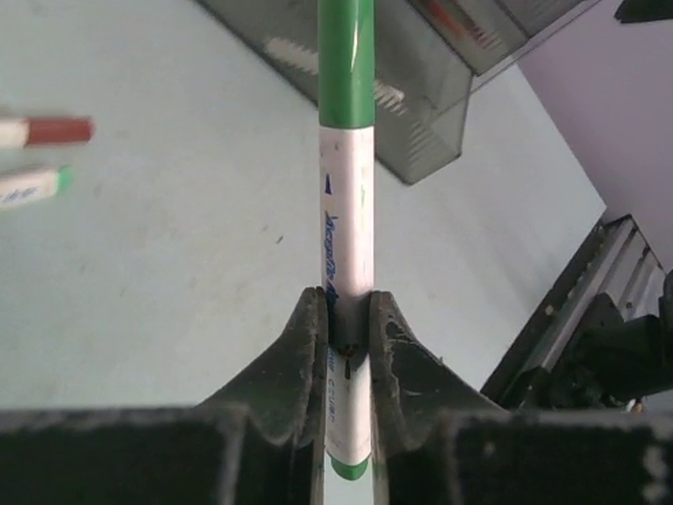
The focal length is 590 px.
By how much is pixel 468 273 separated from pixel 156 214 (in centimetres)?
25.3

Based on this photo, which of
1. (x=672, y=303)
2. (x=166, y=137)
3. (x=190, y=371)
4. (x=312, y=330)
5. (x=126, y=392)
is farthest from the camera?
(x=672, y=303)

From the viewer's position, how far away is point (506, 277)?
1.612ft

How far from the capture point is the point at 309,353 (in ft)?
0.33

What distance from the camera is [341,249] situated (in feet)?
0.44

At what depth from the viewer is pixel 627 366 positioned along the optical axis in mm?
466

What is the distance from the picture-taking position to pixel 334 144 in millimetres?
129

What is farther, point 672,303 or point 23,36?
point 672,303

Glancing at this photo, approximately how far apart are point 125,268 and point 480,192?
341 mm

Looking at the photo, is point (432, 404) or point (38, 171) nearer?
point (432, 404)

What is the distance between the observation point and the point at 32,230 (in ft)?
0.83

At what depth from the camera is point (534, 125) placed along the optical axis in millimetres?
665

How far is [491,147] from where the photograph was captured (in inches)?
22.53

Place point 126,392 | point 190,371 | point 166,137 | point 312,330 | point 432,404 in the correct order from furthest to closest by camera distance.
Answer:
point 166,137 → point 190,371 → point 126,392 → point 312,330 → point 432,404

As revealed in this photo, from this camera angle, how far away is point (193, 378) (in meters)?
0.27

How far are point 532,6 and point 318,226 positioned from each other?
23.3 centimetres

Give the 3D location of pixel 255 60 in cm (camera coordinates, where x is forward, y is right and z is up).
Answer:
(39.1, -5.4, 12.8)

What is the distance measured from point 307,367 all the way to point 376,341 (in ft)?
0.06

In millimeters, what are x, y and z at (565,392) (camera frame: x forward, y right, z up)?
(458, 181, -110)

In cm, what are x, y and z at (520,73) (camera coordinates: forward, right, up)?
(70.6, 22.7, 22.1)

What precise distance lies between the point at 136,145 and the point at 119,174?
0.84 inches

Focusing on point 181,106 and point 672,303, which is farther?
point 672,303

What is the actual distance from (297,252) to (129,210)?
0.10m
